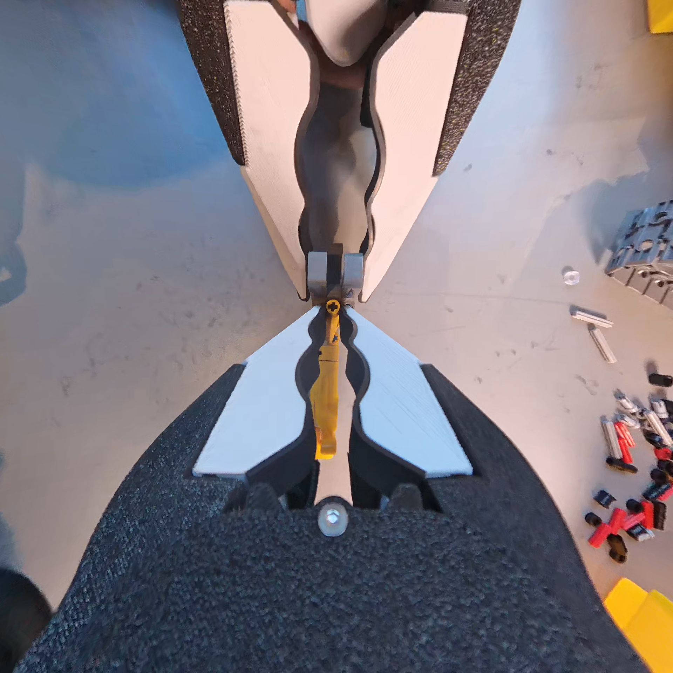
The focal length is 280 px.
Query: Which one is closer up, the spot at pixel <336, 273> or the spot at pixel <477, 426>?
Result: The spot at pixel <477, 426>, it seems.
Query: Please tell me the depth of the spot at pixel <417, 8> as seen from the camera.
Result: Close to 3.3in.
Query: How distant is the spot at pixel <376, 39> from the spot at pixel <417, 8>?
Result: That's roughly 1.0in.
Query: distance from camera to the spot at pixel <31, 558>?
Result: The spot at pixel <31, 558> sits about 6.7in away.
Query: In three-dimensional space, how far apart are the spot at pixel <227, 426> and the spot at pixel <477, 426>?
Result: I get 2.6in.
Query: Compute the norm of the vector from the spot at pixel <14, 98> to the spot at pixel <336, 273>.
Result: I'd say 8.4in.
